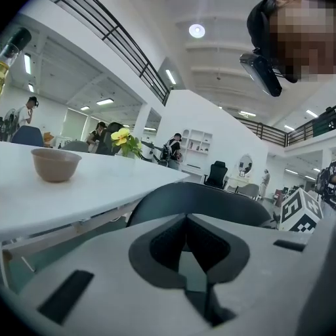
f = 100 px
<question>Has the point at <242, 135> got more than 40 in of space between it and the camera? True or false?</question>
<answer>True</answer>
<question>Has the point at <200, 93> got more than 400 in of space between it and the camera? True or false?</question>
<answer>False</answer>
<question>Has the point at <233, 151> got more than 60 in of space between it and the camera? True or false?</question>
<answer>True</answer>
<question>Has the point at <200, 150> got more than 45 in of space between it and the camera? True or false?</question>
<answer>True</answer>
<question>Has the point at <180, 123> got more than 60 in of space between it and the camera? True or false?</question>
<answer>True</answer>
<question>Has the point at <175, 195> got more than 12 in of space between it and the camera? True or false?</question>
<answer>False</answer>
